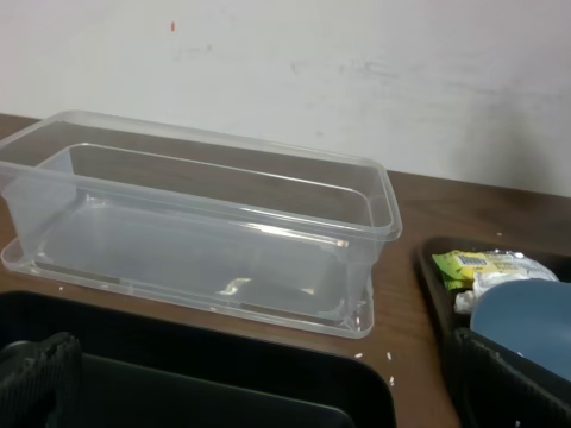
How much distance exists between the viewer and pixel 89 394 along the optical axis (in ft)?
0.788

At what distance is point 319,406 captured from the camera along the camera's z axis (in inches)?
10.18

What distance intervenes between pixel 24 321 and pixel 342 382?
0.723ft

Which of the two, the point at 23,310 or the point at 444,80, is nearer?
the point at 23,310

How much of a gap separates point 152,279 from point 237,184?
130 mm

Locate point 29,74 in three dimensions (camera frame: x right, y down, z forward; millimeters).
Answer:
(-398, -217, 569)

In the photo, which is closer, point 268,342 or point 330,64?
point 268,342

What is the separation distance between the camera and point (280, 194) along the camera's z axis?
1.301ft

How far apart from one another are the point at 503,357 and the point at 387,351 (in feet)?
0.819

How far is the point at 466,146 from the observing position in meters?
0.601

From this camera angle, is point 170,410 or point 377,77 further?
point 377,77

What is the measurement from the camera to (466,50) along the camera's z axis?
53.2 cm

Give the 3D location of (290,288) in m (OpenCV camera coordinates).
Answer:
(0.004, 0.060, 0.315)

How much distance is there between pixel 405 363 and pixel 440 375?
2.7cm

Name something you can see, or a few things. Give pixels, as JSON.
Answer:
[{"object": "clear tub", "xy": [187, 214]}]

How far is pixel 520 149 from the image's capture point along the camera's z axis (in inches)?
23.62

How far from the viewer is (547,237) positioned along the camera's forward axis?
0.510 meters

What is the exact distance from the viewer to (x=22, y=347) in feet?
0.847
